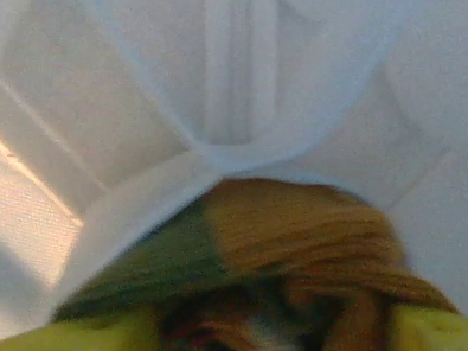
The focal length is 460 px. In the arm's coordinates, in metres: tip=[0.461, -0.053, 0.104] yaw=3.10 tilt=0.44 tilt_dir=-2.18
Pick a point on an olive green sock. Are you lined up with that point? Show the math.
Olive green sock: at (288, 241)
Where the gripper would land: (270, 325)
Gap right in the image ≈ 0.002 m
Gap up in the image ≈ 0.018 m
Image right, in the arm's axes = (cos(yaw), sin(yaw)) = (cos(3.10), sin(3.10)) = (-0.999, 0.042)
Image up, in the arm's axes = (-sin(yaw), cos(yaw)) = (-0.042, -0.999)
Move = gap right × image right + gap up × image up = 0.002 × (-0.999, 0.042) + 0.018 × (-0.042, -0.999) = (-0.003, -0.018) m
Target = tip + move = (0.461, -0.053) + (-0.003, -0.018) = (0.458, -0.071) m
Distance to move = √((-0.003)² + (-0.018)²) = 0.018 m
Lined up (within 0.02 m)? 0.018 < 0.02, so yes
